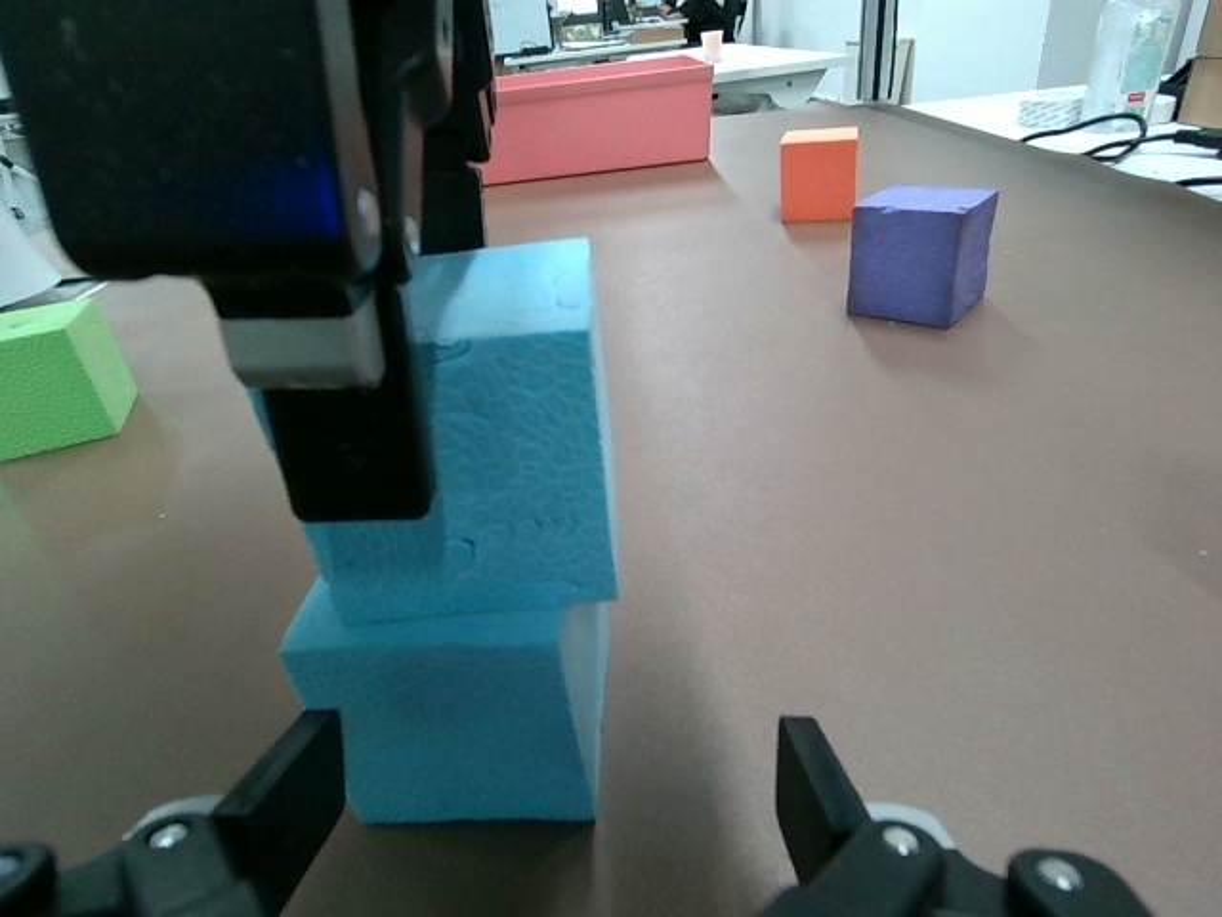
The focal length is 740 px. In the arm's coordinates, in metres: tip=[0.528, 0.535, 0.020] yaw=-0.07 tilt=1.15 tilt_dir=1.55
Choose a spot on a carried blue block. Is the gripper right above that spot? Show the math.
Carried blue block: pixel (516, 535)
Where the gripper would land: (567, 730)
Offset right in the picture: about -0.002 m
Offset up in the picture: about 0.004 m
Picture right, in the arm's axes = (cos(yaw), sin(yaw)) = (cos(-0.07), sin(-0.07)) = (0.998, -0.070)
Picture up, in the arm's axes = (-sin(yaw), cos(yaw)) = (0.070, 0.998)
Move = offset right * picture right + offset up * picture up = -0.002 * (0.998, -0.070) + 0.004 * (0.070, 0.998) = (-0.002, 0.004) m
New position = tip + move = (0.528, 0.535) + (-0.002, 0.004) = (0.526, 0.539) m
Length of the move = sqrt((-0.002)^2 + 0.004^2) = 0.004 m
Lined up (within 0.02 m)? 0.004 < 0.02, so yes
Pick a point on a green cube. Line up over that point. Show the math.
Green cube: pixel (65, 377)
Where the gripper would land: (567, 730)
Offset right in the picture: about -0.268 m
Offset up in the picture: about 0.237 m
Picture right, in the arm's axes = (cos(yaw), sin(yaw)) = (cos(-0.07), sin(-0.07)) = (0.998, -0.070)
Picture up, in the arm's axes = (-sin(yaw), cos(yaw)) = (0.070, 0.998)
Move = offset right * picture right + offset up * picture up = -0.268 * (0.998, -0.070) + 0.237 * (0.070, 0.998) = (-0.251, 0.255) m
New position = tip + move = (0.528, 0.535) + (-0.251, 0.255) = (0.277, 0.790) m
Length of the move = sqrt((-0.251)^2 + 0.255^2) = 0.358 m
Lined up to begin with (within 0.02 m)? 0.358 >= 0.02, so no
